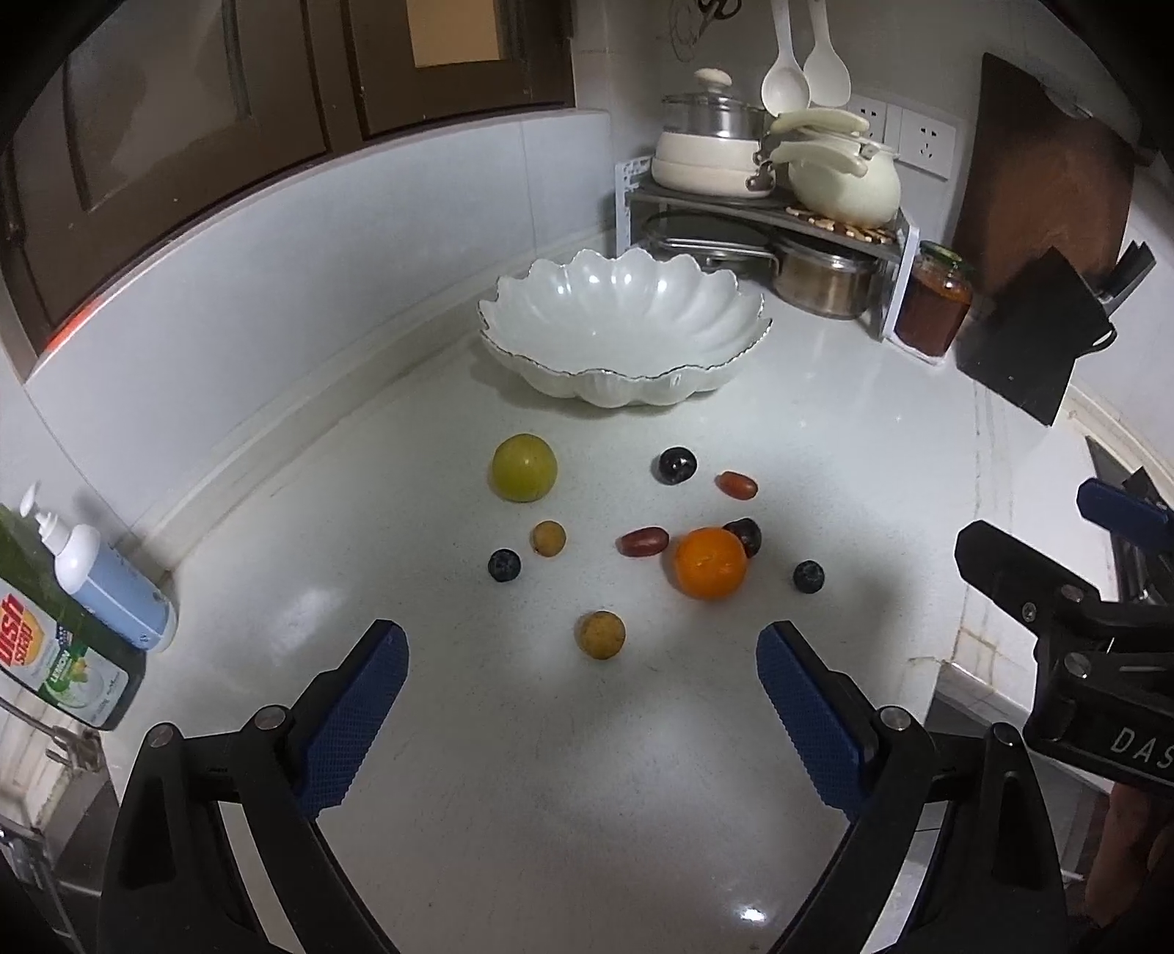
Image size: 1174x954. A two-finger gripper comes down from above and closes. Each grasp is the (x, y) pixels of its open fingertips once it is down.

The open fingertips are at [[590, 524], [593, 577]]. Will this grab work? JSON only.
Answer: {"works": false, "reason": "misses"}

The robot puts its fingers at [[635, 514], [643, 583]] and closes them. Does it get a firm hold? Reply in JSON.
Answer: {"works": true}

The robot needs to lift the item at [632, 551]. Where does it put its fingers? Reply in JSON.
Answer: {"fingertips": [[641, 525], [645, 569]]}

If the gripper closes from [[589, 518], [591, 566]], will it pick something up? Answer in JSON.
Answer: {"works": false, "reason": "misses"}

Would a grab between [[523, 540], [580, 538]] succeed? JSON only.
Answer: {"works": true}

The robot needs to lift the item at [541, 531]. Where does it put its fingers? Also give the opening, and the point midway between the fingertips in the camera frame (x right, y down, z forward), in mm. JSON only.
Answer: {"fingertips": [[521, 550], [583, 538]], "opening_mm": 42, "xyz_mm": [-20, 32, 302]}

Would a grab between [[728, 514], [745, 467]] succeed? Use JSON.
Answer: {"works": true}

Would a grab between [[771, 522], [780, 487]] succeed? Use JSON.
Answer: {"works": false, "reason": "misses"}

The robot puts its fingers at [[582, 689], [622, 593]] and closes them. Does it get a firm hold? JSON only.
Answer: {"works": true}

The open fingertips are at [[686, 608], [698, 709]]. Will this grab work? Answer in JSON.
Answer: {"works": false, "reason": "misses"}

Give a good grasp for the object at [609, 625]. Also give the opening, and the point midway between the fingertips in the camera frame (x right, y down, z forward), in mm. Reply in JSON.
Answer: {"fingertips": [[564, 642], [641, 638]], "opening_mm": 46, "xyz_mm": [12, 84, 255]}

